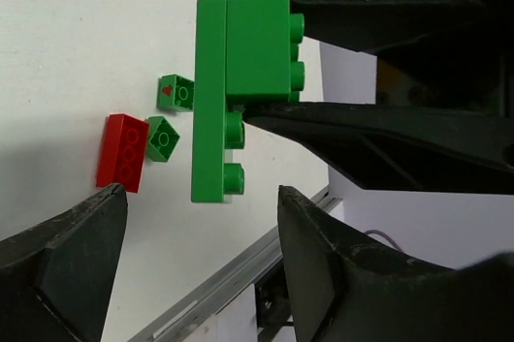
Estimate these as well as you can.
Query: If someone blew on the green lego at x=162, y=135 from the side facing away from the middle of the photo, which way would it drift in the image, left or right?
Result: right
Query: With a gradient filter shading the lower part of the frame, which of the green lego at x=162, y=135 or the green two-by-two brick at x=248, y=36 receives heavier shading?
Result: the green lego
Query: Coming at the green lego at x=162, y=135 from the side opposite the green two-by-two brick at x=248, y=36: is that the left or right in the camera image?
Result: left
Query: In the OpenGL convention, where the camera looks down the negative z axis, which object has the more negative z value, the green lego at x=162, y=135 or the green two-by-two brick at x=248, y=36?
Result: the green lego
